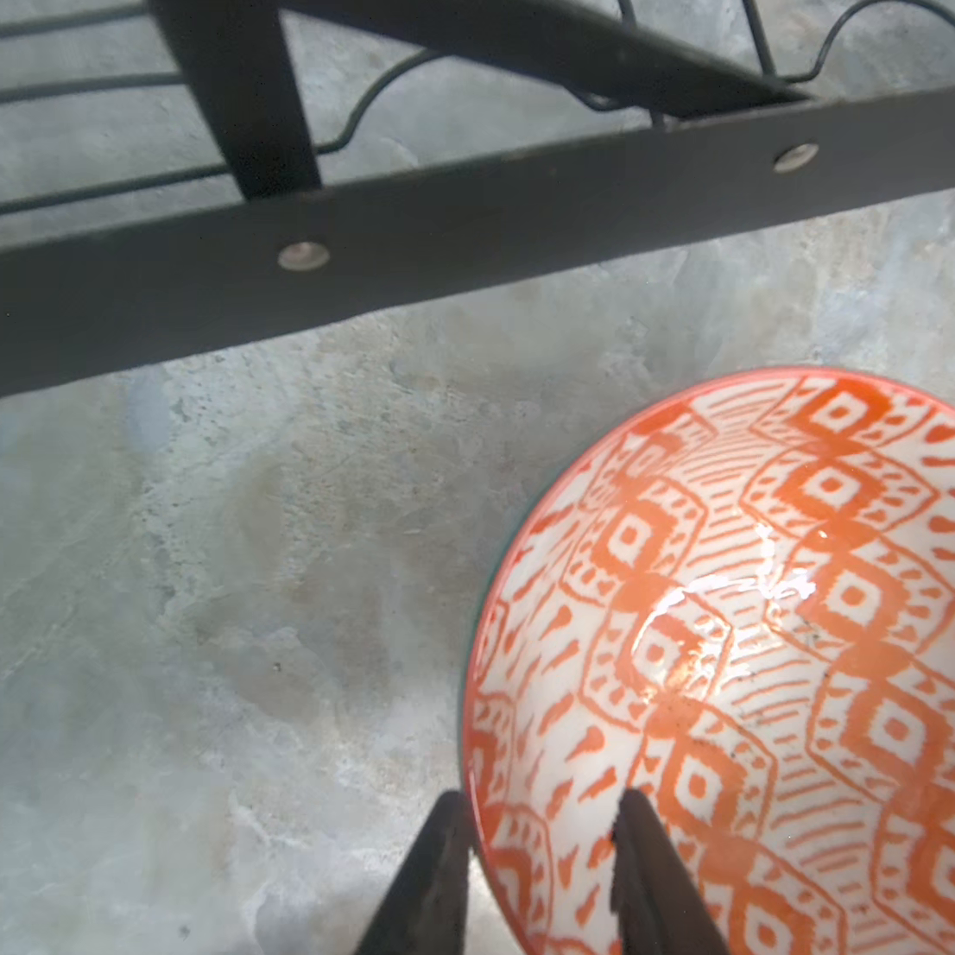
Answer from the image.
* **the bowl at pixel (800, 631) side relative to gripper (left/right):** Right
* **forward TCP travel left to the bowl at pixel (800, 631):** 4.9 centimeters
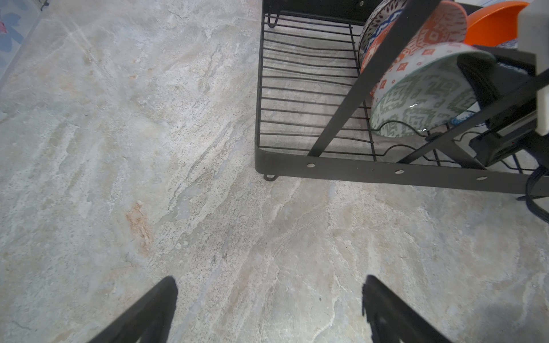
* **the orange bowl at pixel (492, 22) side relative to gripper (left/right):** Right
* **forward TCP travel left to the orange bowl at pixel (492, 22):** 25.6 centimeters
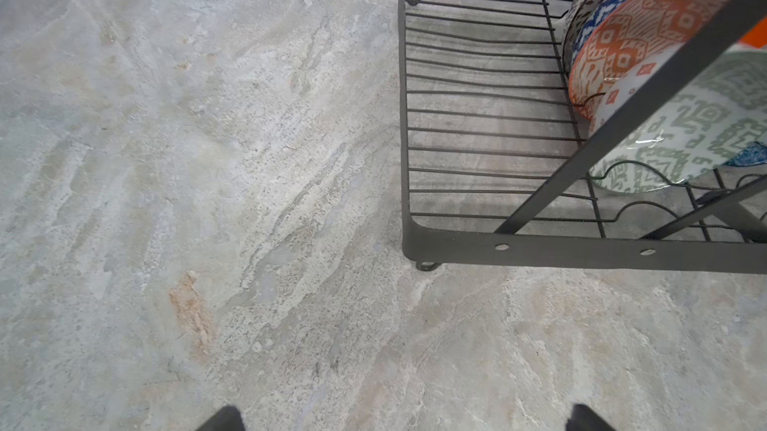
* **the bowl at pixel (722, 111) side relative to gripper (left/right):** Right
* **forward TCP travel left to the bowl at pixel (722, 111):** 19.7 centimeters
